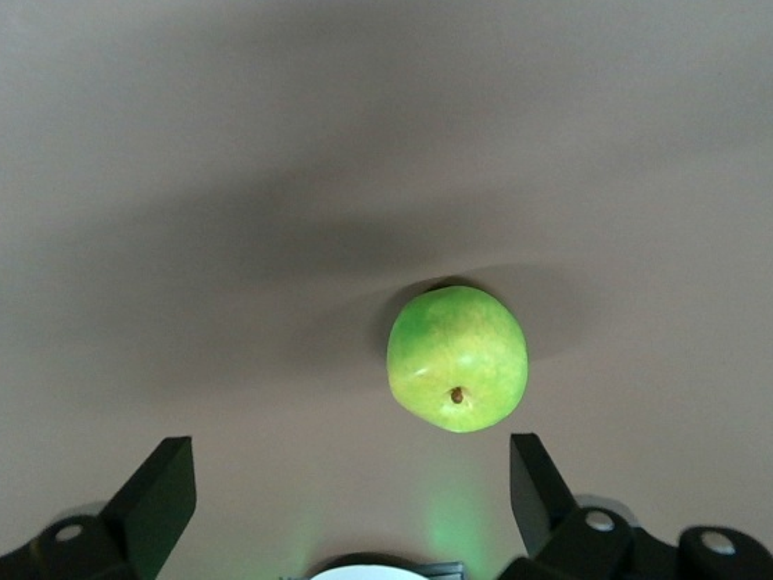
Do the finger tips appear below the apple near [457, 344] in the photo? yes
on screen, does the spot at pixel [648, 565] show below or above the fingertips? below
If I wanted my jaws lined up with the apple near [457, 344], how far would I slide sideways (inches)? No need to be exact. 2 inches to the right
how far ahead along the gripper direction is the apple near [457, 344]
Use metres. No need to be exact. 0.12 metres
